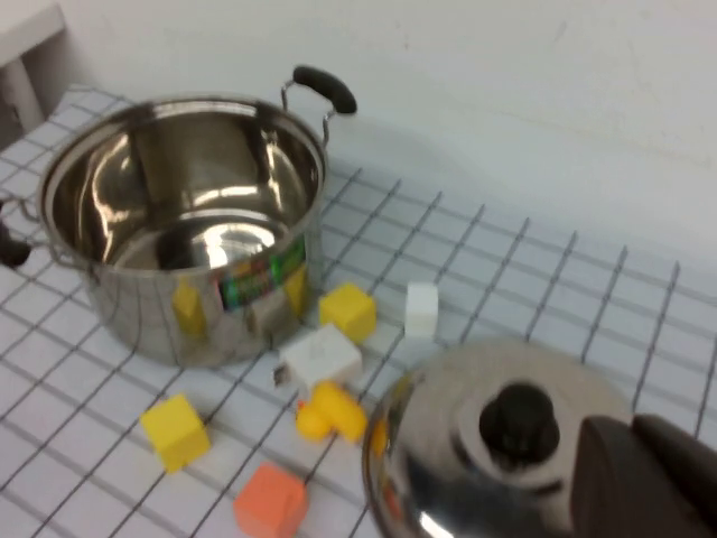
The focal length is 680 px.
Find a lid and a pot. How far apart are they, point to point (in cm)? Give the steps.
Lid: pixel (494, 450), depth: about 46.5 cm
Pot: pixel (185, 225), depth: about 66.2 cm
Gap across the image: about 31.1 cm
Depth gap = 66.2 - 46.5 = 19.7 cm
Total distance = sqrt(gap across the image^2 + depth gap^2) = sqrt(31.1^2 + 19.7^2) = 36.8 cm
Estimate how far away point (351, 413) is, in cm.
51.5
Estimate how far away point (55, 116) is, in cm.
78.8
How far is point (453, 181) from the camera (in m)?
0.74
